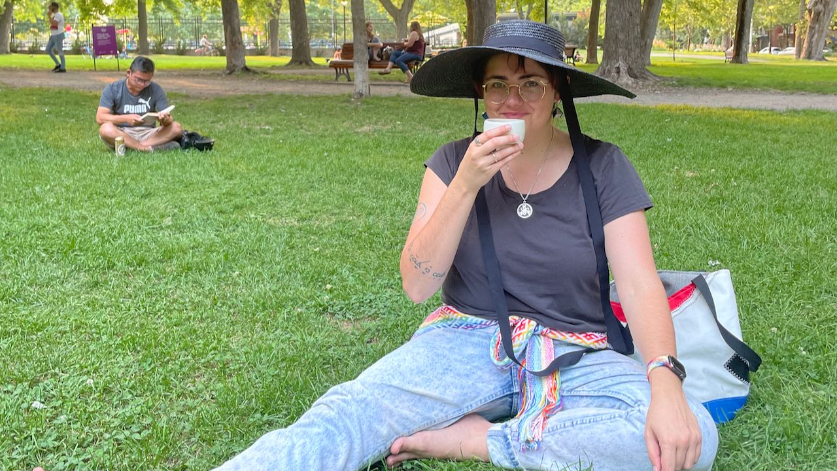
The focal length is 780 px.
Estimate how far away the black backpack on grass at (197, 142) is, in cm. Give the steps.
Edges: (180, 139), (214, 142)
True size ≈ 35.8 cm
Apparent size = √((214 - 180)² + (142 - 139)²) = 34 px
Distance from the camera = focal length × true size / apparent size = 780 × 35.8 / 34 = 821.3 cm
